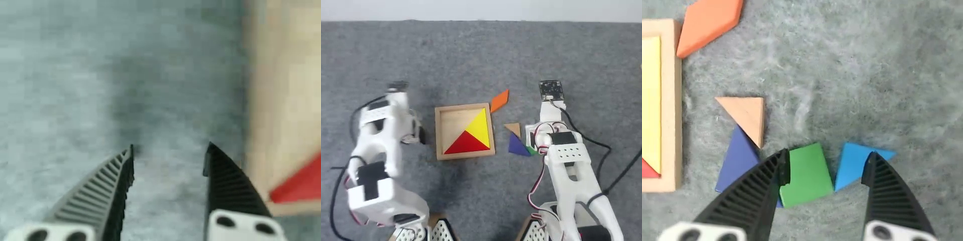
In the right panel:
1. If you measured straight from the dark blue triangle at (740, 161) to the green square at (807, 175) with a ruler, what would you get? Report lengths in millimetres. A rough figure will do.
about 48 mm
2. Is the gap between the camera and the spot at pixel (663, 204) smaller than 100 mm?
no
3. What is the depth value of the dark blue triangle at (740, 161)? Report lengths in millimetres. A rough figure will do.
about 160 mm
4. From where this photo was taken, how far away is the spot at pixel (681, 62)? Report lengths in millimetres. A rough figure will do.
about 174 mm
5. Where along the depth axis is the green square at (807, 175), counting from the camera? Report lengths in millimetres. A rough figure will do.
about 159 mm
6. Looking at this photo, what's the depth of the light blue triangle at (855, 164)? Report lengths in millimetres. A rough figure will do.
about 158 mm
